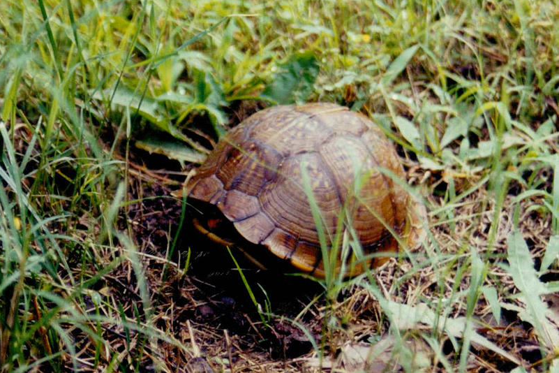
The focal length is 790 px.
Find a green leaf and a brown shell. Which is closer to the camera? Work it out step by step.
Green leaf: at (438, 323), depth: about 36.0 cm
Brown shell: at (332, 177), depth: about 41.7 cm
Depths: 36.0 < 41.7
Closer to the camera: green leaf
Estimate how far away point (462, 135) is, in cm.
50.1
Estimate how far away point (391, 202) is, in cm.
43.3
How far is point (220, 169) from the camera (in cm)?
43.0
